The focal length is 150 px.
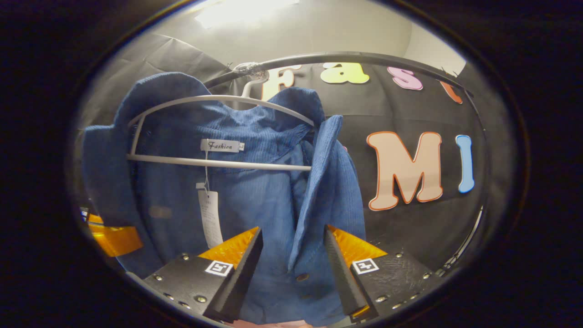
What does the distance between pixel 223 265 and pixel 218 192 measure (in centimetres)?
9.7

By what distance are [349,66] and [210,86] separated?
28.39 inches

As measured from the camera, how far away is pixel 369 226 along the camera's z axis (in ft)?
1.309

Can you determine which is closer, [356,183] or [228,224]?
[228,224]

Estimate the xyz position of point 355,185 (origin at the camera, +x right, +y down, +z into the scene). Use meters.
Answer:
(0.089, 0.028, 0.190)

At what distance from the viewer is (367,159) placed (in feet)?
1.408

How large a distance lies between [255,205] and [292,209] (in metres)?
0.048

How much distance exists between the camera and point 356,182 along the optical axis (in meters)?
0.193

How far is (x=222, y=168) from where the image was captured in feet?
0.488

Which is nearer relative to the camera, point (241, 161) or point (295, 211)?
point (241, 161)

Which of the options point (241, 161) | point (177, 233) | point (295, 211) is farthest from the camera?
point (295, 211)

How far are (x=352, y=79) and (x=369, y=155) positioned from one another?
0.434 meters

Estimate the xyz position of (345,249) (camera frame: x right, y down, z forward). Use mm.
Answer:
(40, 70, 89)

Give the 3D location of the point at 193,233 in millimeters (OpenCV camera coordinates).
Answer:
(-107, 81, 116)

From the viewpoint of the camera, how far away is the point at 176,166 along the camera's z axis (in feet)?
0.379

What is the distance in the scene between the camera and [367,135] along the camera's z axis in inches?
17.36

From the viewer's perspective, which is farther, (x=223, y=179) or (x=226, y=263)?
(x=223, y=179)

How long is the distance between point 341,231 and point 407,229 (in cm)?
45.6

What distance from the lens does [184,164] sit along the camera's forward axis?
114mm

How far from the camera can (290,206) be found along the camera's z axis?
0.180 m

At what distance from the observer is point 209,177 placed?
14.0 cm

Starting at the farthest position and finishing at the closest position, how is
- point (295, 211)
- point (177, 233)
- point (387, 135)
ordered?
point (387, 135) > point (295, 211) > point (177, 233)

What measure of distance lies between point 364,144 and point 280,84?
0.531 metres
